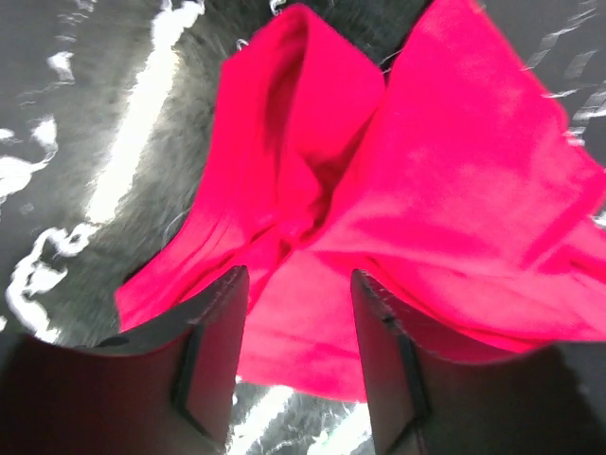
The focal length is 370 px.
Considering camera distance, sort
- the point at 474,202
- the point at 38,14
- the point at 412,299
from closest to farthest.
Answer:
the point at 38,14, the point at 474,202, the point at 412,299

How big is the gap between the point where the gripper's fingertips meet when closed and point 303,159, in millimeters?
67

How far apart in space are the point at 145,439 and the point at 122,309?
18.4 centimetres

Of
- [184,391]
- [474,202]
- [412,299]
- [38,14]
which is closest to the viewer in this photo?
[184,391]

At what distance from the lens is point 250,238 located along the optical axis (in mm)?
218

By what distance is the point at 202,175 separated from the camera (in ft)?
0.66

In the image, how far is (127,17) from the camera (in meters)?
0.16

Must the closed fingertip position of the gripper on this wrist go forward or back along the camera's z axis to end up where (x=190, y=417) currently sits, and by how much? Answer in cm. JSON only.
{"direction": "back", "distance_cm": 7.1}

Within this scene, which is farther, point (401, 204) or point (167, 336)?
point (401, 204)

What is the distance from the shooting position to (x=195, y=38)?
0.17 metres

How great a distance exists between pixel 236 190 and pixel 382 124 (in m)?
0.09

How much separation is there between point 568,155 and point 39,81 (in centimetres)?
29.7

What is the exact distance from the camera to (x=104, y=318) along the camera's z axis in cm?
22.9

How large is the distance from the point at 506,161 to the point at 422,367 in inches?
7.73

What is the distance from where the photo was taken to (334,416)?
30.6cm

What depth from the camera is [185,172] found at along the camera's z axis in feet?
0.65

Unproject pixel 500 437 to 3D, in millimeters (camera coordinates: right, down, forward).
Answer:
(25, 27, 47)

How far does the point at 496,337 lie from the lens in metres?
0.29

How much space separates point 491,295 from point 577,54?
0.16 m

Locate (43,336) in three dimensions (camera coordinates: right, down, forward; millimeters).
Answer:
(-163, 66, 228)

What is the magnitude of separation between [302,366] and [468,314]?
129mm

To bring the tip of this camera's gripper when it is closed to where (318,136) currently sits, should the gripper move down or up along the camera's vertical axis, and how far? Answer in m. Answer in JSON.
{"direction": "up", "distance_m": 0.066}

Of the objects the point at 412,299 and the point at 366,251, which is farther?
the point at 412,299

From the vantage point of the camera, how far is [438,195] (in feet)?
0.71

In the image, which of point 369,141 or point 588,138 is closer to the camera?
point 369,141

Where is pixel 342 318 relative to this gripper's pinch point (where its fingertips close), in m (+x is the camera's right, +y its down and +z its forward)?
(0.027, 0.039, 0.098)

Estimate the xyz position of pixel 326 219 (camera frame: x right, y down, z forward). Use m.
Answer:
(0.011, -0.006, 0.189)
